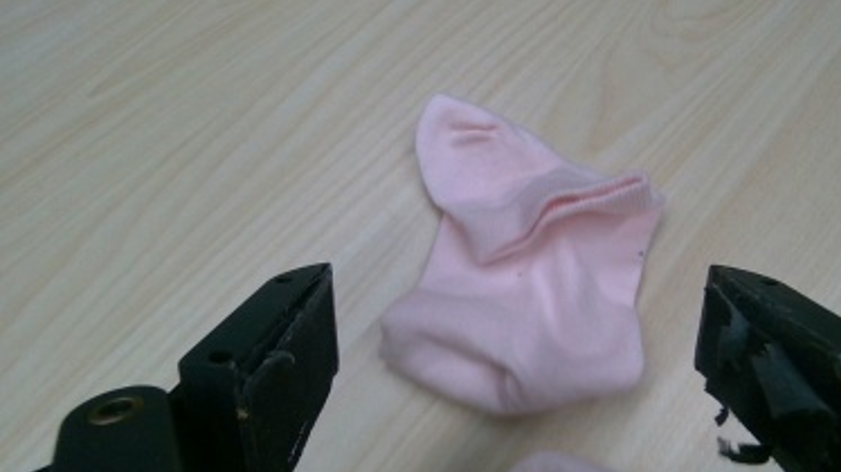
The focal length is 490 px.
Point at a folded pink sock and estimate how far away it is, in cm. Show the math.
Pixel: (529, 293)
Edges: (432, 248), (637, 285)
Size in pixels = √((637 - 432)² + (285 - 248)²) = 208 px
Physical size ≈ 7.7 cm
Depth = focal length · physical size / size in pixels = 490 · 7.7 / 208 = 18.1 cm
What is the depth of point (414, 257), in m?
0.184
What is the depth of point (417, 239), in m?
0.187
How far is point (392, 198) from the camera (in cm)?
19.4
